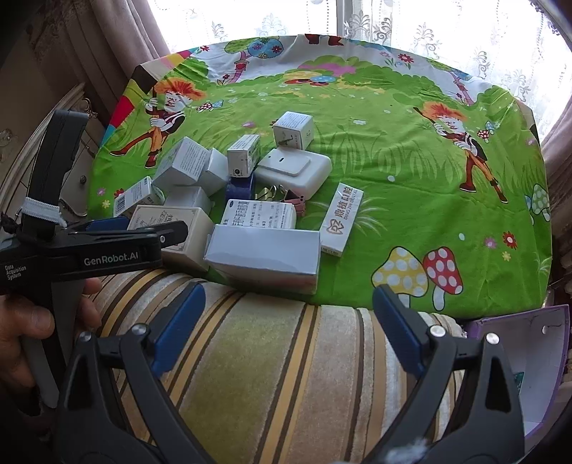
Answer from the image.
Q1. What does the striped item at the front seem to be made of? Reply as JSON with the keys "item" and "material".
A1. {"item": "striped cushion", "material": "fabric"}

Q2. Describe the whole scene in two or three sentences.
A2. A group of small, mostly white boxes and a few other small items sits on a bright green cloth printed with cartoon figures and mushrooms. A striped cushion is in front of them, and a black gripper reaches in from the bottom of the view. A hand holds a black device on the left, and there are curtains at the back.

Q3. quick check: the plain white box at pixel 265,257 or the point at pixel 341,219 closer to cam?
A3. The plain white box

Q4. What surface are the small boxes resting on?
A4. Most of them are on a green cloth printed with cartoon figures and mushrooms.

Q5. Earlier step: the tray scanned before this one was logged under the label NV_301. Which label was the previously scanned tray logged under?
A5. NV_301

